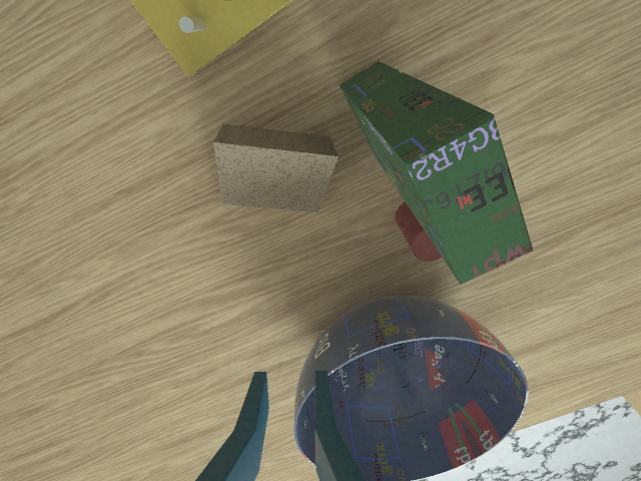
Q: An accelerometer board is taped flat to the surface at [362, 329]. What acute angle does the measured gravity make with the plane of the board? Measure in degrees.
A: 8
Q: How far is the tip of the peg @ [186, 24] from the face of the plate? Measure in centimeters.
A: 3
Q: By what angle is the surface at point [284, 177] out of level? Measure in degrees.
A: 36
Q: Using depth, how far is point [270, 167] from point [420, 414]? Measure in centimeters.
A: 25
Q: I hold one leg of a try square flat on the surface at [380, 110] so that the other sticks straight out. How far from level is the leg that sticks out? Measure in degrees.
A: 0
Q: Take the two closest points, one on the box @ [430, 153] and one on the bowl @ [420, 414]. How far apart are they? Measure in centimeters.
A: 8
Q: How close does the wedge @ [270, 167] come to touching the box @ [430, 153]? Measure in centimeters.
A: 2
